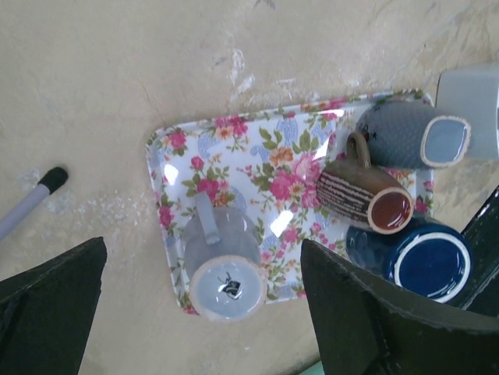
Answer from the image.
1. Is the target, the brown mug at (x=361, y=193), left or right of where the fingers are?
right
2. distance camera the dark blue mug at (x=419, y=257)
[m] Leave out the unit.
0.296
3. What's the approach distance from the fingertips to the brown mug at (x=361, y=193), in m? Leave out the unit.
0.109
4. How far laterally do the gripper fingers have to travel to be aligned with the dark blue mug at (x=419, y=257), in m? Leave out the unit. Count right as positive.
+0.185
